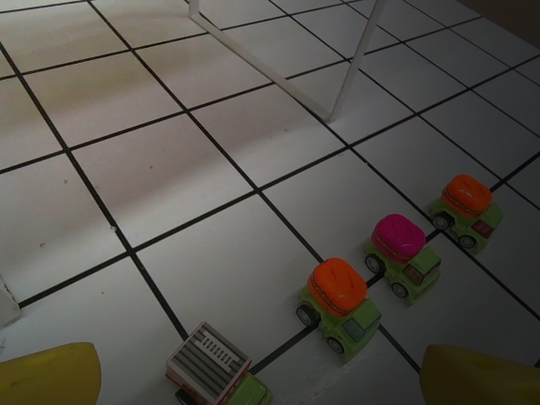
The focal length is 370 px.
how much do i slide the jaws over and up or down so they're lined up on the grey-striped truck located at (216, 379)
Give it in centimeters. left: 1.8; down: 5.8
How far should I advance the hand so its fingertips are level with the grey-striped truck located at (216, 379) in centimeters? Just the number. 4.5
